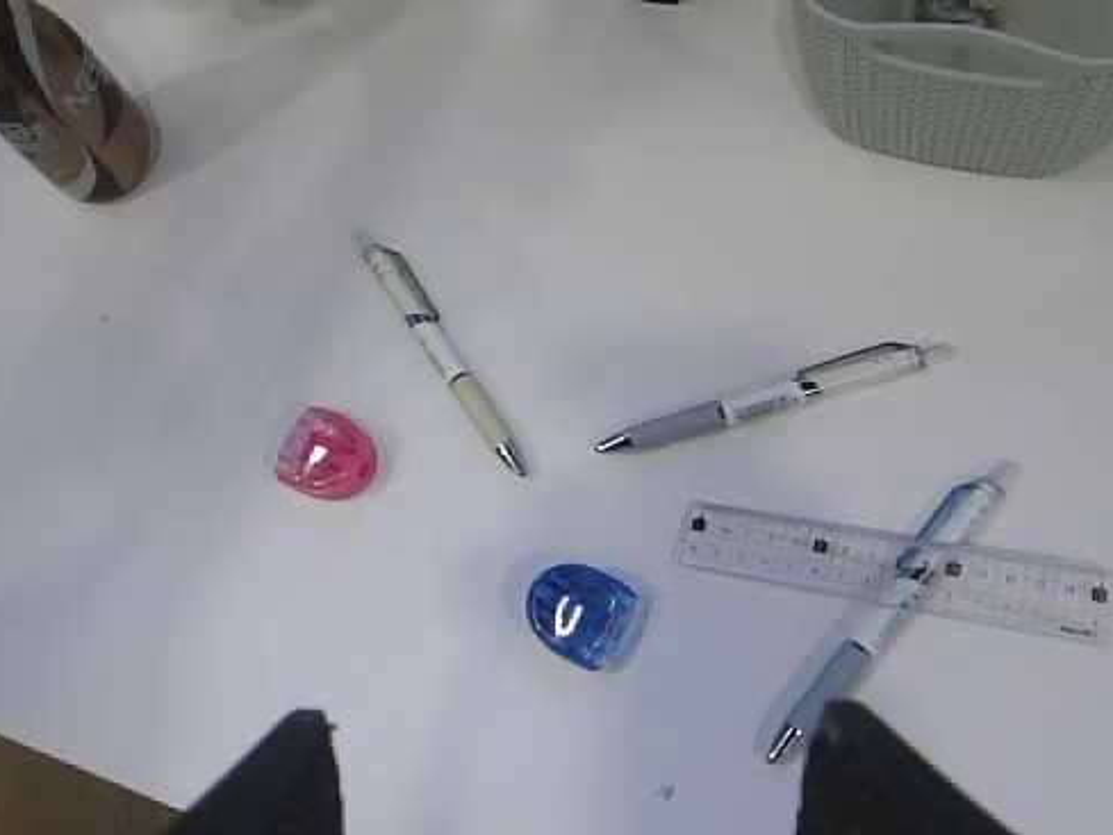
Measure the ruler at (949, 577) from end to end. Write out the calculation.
True size ≈ 16.1 cm
Edge pixels: (681, 531), (1110, 606)
Size in pixels = √((1110 − 681)² + (606 − 531)²) = 436 px
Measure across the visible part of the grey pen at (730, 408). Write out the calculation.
True size ≈ 14.5 cm
Edge pixels: (597, 450), (934, 346)
Size in pixels = √((934 − 597)² + (450 − 346)²) = 353 px
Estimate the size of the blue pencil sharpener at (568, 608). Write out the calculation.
True size ≈ 4.6 cm
Edge pixels: (531, 590), (633, 640)
Size in pixels = √((633 − 531)² + (640 − 590)²) = 114 px
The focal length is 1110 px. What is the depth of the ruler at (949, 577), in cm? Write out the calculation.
Depth = focal length × true size / size in pixels = 1110 × 16.1 / 436 = 41.0 cm
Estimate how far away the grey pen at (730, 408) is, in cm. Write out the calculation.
Depth = focal length × true size / size in pixels = 1110 × 14.5 / 353 = 45.6 cm
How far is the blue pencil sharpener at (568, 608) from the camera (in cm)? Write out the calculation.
Depth = focal length × true size / size in pixels = 1110 × 4.6 / 114 = 44.8 cm
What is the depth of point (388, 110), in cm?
55.4
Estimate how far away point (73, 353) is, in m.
0.55
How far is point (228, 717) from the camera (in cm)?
47.1
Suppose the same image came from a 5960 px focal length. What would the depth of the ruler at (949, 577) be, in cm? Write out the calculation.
Depth = focal length × true size / size in pixels = 5960 × 16.1 / 436 = 220.1 cm
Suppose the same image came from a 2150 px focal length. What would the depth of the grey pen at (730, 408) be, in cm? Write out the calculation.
Depth = focal length × true size / size in pixels = 2150 × 14.5 / 353 = 88.3 cm
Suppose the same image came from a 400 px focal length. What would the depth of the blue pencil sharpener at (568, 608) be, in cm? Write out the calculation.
Depth = focal length × true size / size in pixels = 400 × 4.6 / 114 = 16.1 cm
